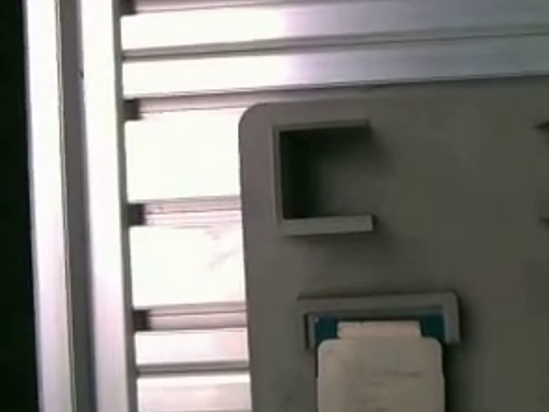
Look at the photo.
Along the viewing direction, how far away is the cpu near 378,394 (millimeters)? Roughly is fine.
about 252 mm

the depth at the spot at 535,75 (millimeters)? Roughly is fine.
about 266 mm

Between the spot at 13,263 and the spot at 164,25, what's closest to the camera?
the spot at 164,25

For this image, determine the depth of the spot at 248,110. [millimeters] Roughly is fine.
about 273 mm

